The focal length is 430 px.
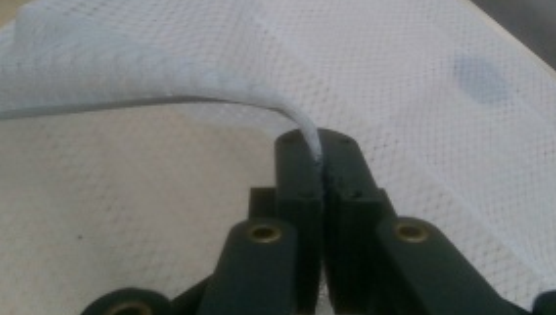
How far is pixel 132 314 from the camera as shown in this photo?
0.197 ft

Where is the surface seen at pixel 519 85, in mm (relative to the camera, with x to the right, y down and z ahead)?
(192, -58, 336)

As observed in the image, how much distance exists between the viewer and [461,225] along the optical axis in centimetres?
25.6

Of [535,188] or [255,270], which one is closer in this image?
[255,270]

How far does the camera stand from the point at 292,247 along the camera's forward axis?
7.0 cm

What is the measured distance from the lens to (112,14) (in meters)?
0.253

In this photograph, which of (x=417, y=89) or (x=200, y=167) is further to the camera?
(x=417, y=89)

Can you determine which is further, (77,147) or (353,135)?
(353,135)

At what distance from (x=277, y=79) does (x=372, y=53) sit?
8.2cm

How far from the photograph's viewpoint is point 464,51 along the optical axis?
336 millimetres

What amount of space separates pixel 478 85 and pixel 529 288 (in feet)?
0.491

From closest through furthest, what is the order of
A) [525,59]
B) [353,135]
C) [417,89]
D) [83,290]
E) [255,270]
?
[255,270]
[83,290]
[353,135]
[417,89]
[525,59]

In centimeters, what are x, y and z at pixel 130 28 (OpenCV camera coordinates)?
(-8.9, -7.8, 25.1)

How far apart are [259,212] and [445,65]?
280 mm

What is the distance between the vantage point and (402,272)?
0.208ft

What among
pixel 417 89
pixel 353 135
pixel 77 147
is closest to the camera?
pixel 77 147

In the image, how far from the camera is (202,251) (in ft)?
0.677

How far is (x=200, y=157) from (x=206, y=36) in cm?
8.6

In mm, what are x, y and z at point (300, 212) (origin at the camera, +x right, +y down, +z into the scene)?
(4, 10, 82)

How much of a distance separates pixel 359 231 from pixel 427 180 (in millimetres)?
199

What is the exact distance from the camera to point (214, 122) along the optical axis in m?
0.242

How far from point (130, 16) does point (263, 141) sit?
114 millimetres

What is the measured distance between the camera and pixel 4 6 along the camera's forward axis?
240 millimetres
